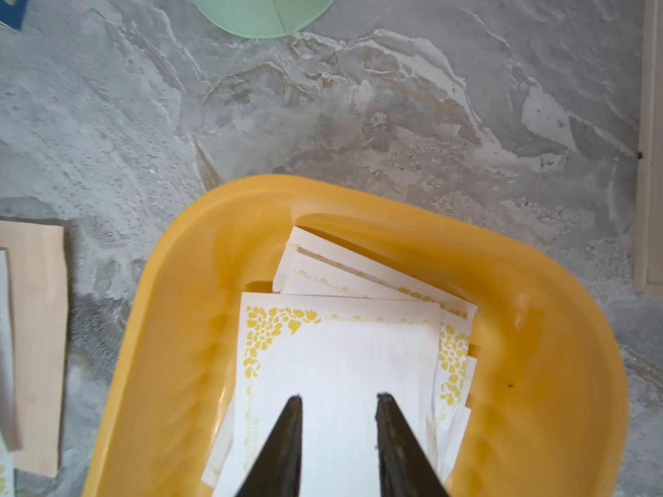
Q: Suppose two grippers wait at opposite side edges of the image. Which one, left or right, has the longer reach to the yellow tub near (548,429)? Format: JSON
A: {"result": "left"}
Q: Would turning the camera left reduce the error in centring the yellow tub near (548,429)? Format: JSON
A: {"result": "no"}
